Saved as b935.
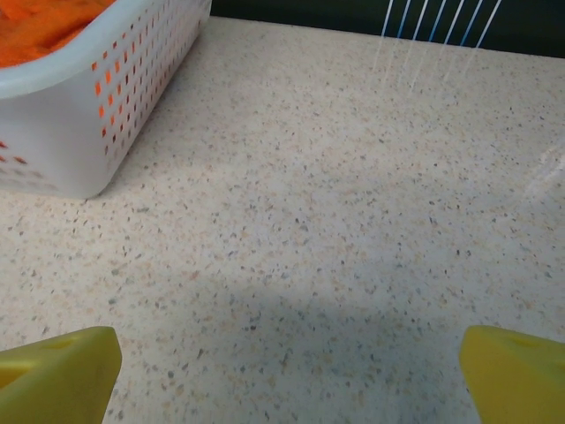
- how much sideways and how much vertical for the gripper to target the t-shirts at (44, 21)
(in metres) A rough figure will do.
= left: 0.18, up: 0.09
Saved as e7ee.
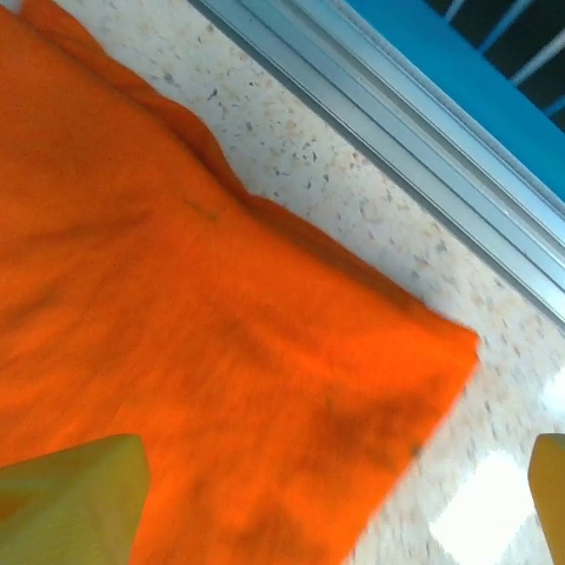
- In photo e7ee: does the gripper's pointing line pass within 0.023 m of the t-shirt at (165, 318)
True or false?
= false
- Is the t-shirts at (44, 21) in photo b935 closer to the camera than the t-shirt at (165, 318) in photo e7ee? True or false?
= false
